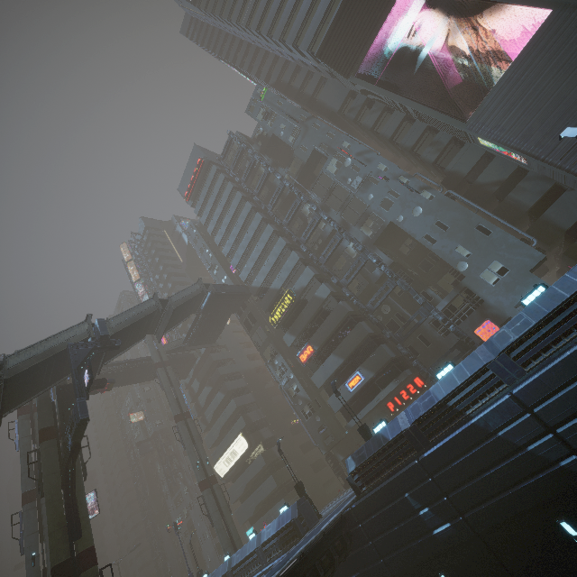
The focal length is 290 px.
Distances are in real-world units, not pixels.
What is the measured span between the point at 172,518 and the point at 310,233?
69.0m

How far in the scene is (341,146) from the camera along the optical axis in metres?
34.2

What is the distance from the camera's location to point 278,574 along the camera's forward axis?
44.3ft

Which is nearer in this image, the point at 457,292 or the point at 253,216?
the point at 457,292

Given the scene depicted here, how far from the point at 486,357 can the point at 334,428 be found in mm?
22667

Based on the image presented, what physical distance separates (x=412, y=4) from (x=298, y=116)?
1610cm

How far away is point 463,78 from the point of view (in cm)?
4128

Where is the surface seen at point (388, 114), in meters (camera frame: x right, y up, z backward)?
(11.22, 19.65, -32.50)

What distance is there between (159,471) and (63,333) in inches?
2397

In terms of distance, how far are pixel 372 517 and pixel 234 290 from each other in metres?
28.7

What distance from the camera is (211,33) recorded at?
58062 mm

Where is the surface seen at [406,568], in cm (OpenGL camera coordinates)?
(637, -1515, -1561)

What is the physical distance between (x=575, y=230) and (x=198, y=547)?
3084 inches

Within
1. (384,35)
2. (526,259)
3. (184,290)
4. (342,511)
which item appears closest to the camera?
(342,511)

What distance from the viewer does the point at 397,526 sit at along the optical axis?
16047 millimetres

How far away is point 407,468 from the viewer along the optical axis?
15.8 meters

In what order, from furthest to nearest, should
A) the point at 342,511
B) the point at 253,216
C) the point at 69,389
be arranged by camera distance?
the point at 253,216
the point at 69,389
the point at 342,511

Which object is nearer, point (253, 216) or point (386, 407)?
point (386, 407)

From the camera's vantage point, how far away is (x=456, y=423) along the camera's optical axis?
49.8ft

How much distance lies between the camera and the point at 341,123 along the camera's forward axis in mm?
39375

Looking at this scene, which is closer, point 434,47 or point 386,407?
point 386,407

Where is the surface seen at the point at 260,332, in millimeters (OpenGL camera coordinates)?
(-4030, -6205, -40938)

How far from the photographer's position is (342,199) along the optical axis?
112 feet
